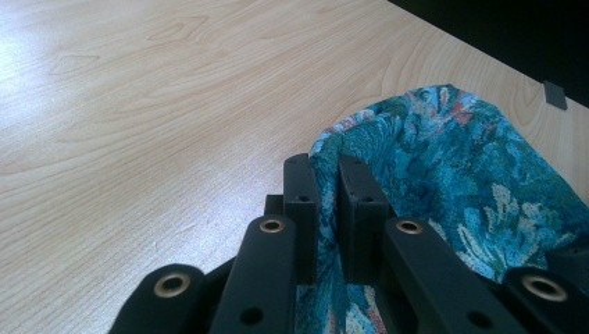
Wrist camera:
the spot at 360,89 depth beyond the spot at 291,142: 5.4 centimetres
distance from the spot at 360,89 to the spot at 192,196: 16.2 centimetres
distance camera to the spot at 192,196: 15.7 centimetres
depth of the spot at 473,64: 32.5 centimetres
